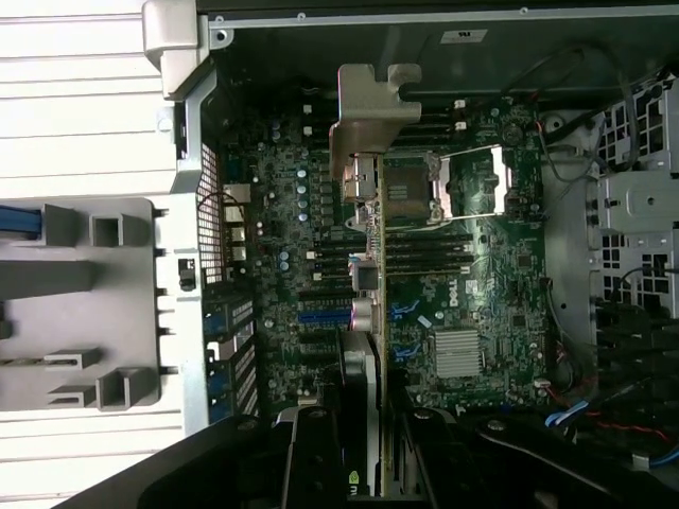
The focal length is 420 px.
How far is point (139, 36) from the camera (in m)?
0.41
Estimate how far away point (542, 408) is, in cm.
40.6
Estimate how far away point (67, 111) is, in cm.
41.7
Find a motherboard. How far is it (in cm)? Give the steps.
Position in the image: (460, 249)
Edge pixels: (231, 266), (544, 251)
Span in pixels = sqrt((544 - 231)^2 + (266 - 251)^2) = 313 px
Physical span ≈ 30.3 cm
Depth = focal length * physical span / span in pixels = 420 * 30.3 / 313 = 40.7 cm
